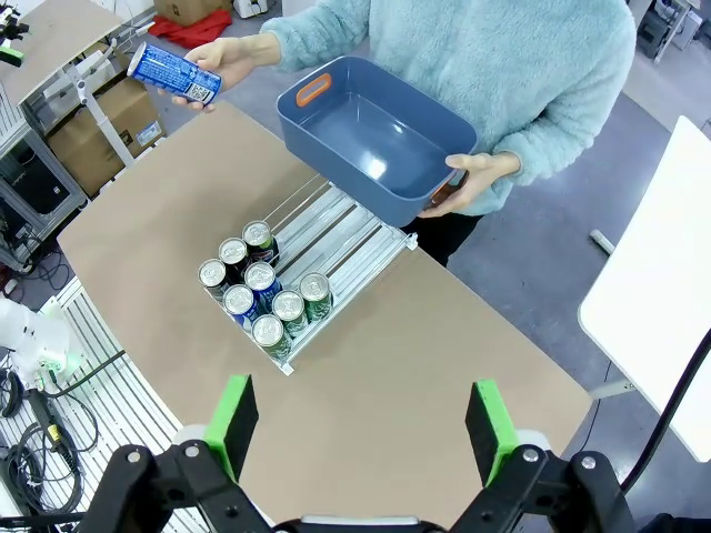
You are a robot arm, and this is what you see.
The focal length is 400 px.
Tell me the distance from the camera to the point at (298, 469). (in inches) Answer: 26.1
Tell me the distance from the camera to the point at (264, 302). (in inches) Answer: 26.9
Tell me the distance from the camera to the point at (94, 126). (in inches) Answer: 63.9
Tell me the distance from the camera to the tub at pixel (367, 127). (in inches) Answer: 26.4
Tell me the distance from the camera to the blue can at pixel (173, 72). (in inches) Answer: 17.8
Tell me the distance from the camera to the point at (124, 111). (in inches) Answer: 65.8
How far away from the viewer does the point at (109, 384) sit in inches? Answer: 32.6
